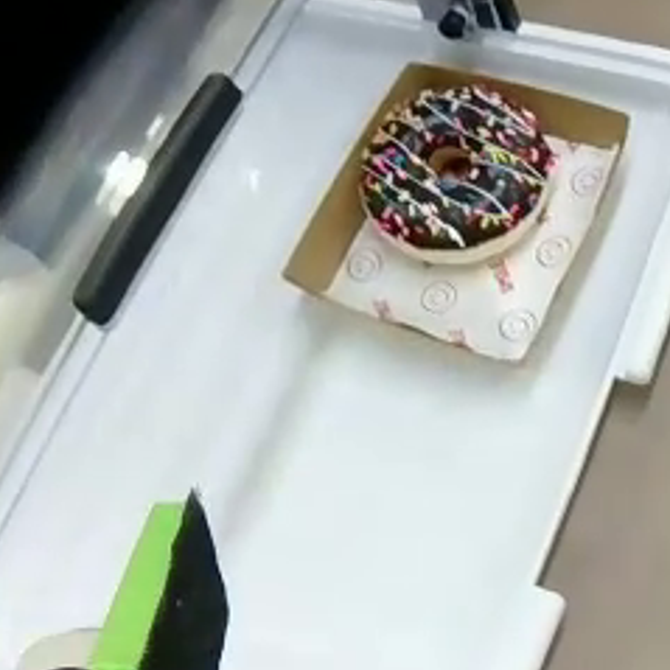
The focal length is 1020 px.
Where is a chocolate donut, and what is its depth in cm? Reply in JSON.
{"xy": [458, 163], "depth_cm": 49.6}
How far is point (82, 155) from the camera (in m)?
0.367
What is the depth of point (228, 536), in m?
0.449
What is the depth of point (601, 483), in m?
0.439
